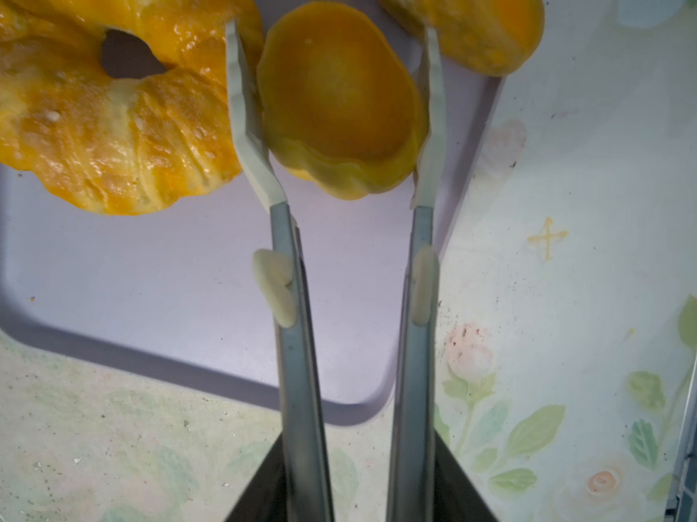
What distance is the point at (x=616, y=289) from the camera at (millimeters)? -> 202
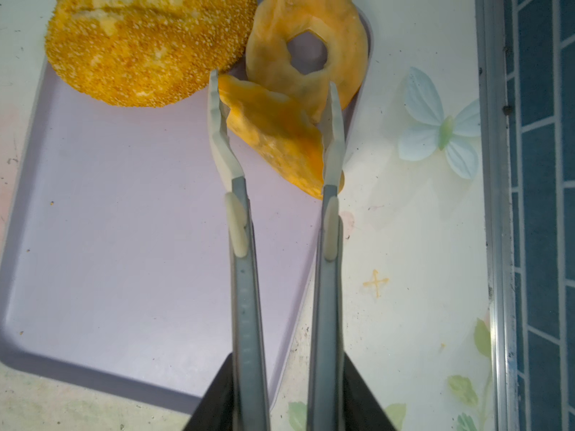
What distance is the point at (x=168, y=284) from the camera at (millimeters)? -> 227
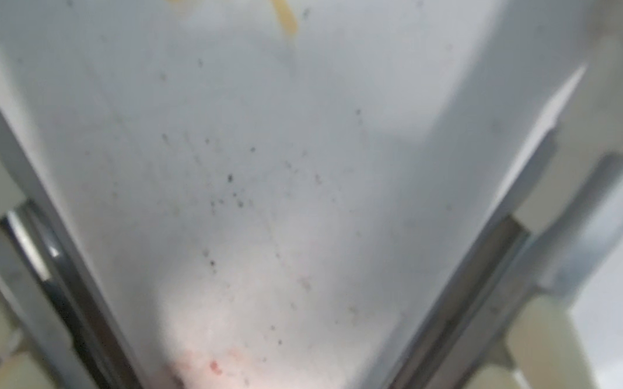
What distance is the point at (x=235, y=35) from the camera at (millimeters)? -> 63
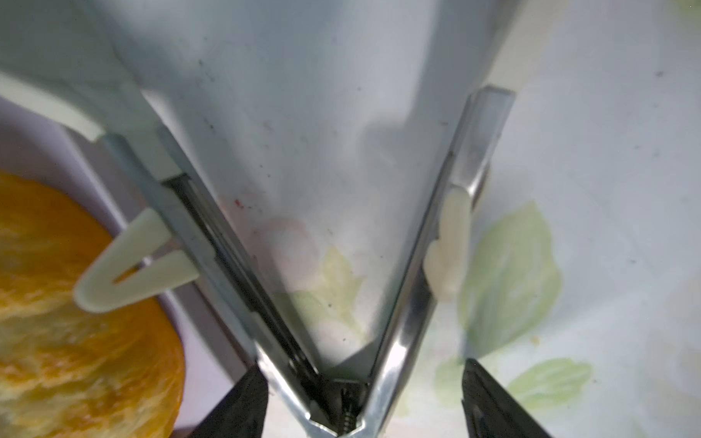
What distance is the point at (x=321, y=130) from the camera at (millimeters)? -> 79
